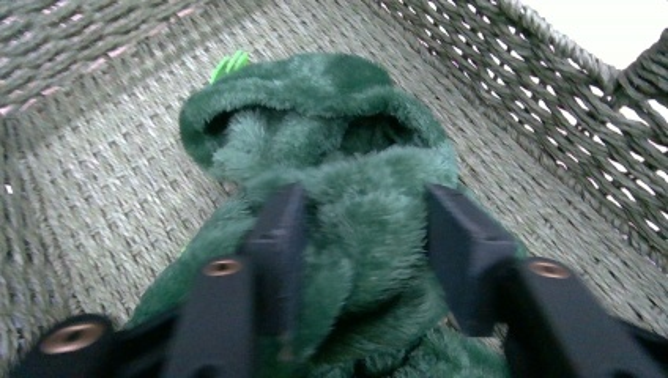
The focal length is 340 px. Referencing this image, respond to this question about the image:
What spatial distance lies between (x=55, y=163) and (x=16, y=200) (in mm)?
32

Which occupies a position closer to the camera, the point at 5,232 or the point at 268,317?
the point at 268,317

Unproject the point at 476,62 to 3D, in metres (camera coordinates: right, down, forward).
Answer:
(0.076, -0.068, 0.181)

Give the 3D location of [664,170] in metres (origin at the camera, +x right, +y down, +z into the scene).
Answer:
(0.128, -0.007, 0.132)

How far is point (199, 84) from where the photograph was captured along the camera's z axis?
0.231m

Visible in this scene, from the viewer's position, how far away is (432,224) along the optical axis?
3.76 inches

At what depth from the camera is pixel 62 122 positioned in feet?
0.766

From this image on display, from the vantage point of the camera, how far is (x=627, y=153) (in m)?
0.139

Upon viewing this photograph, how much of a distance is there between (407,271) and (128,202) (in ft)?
0.605

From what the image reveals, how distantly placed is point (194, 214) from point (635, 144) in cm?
21.4

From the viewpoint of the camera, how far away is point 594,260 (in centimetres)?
16.7

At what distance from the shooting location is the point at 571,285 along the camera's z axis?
0.199 feet

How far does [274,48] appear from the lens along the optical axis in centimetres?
23.3

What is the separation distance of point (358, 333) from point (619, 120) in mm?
129

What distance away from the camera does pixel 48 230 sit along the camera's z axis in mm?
206

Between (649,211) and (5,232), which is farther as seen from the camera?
(5,232)

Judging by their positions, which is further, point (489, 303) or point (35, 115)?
point (35, 115)

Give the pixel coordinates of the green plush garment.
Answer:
(347, 148)
